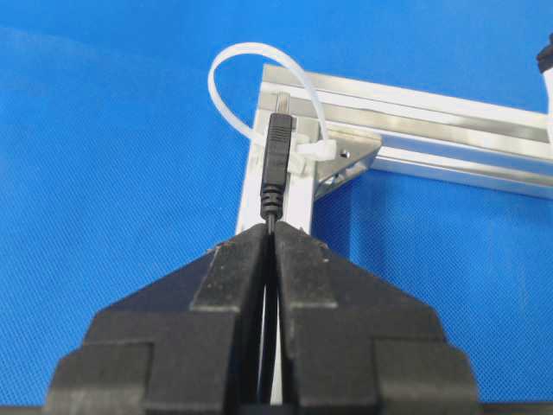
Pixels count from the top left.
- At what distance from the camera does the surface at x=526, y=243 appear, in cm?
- Its depth is about 23.7 cm.
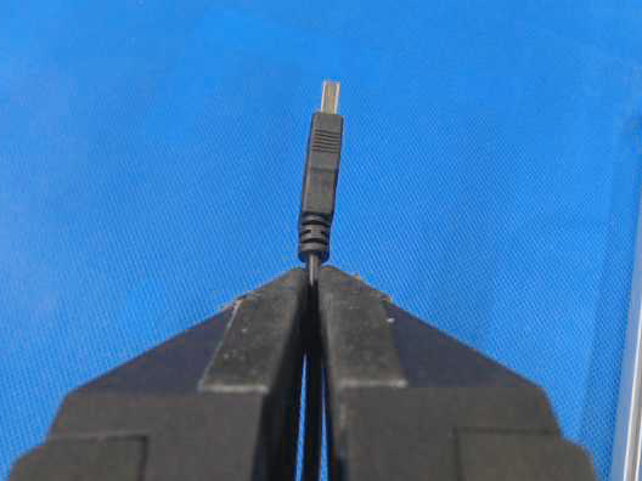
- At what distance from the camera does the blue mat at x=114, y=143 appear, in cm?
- Its depth is about 28.5 cm.
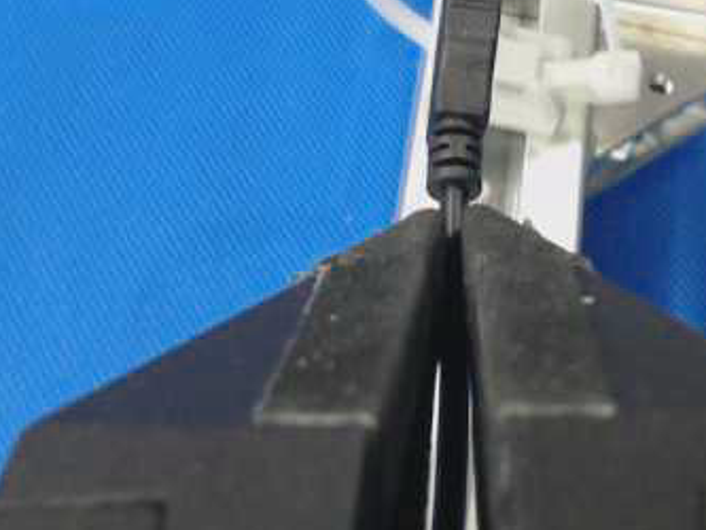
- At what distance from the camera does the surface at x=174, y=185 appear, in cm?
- Its depth is about 23.1 cm.
